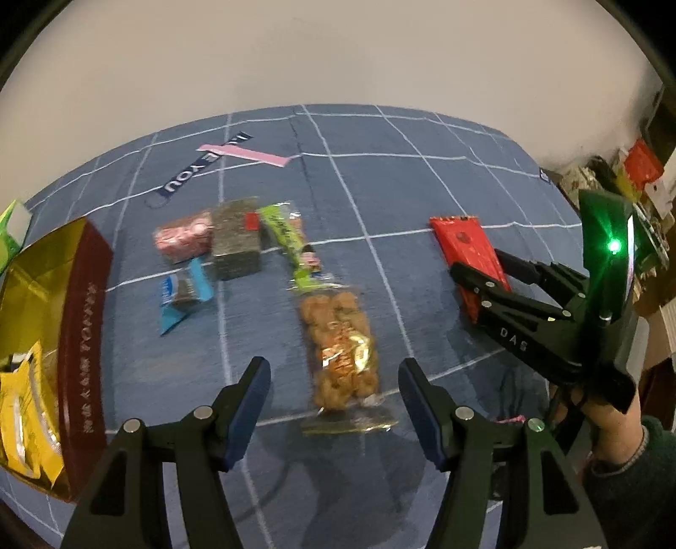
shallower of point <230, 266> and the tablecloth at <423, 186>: point <230, 266>
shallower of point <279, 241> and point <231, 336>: point <231, 336>
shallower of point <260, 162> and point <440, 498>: point <440, 498>
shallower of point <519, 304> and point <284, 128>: point <519, 304>
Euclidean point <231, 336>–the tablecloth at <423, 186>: 24.5 cm
